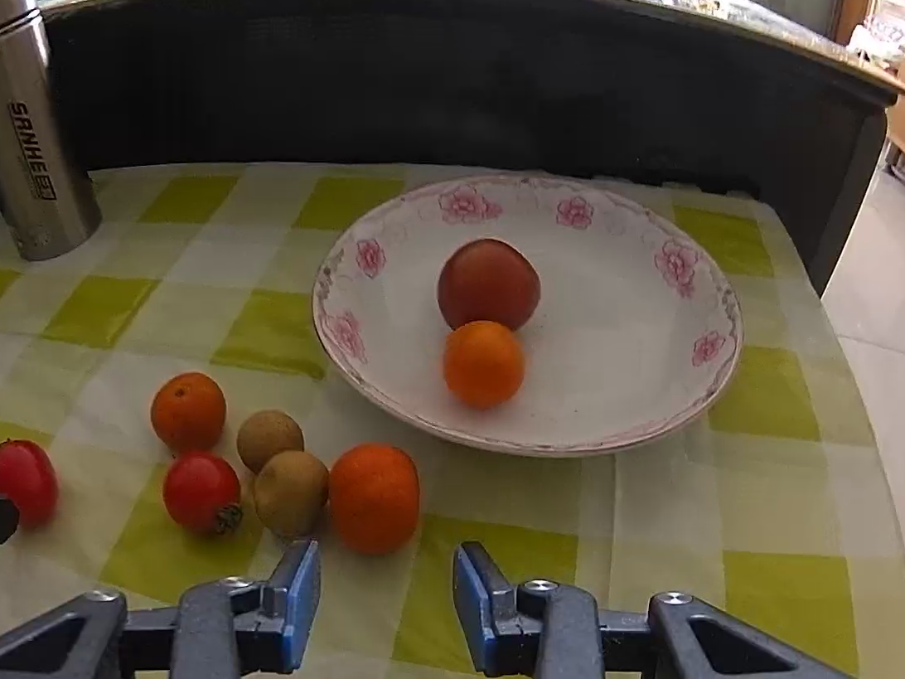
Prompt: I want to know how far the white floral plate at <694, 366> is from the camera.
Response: 23.2 cm

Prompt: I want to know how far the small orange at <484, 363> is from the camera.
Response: 22.6 cm

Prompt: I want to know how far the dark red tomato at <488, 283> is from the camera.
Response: 24.4 cm

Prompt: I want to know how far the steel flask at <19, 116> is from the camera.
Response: 28.5 cm

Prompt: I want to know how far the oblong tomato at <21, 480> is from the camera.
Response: 21.3 cm

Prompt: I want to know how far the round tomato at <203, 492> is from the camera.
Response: 21.0 cm

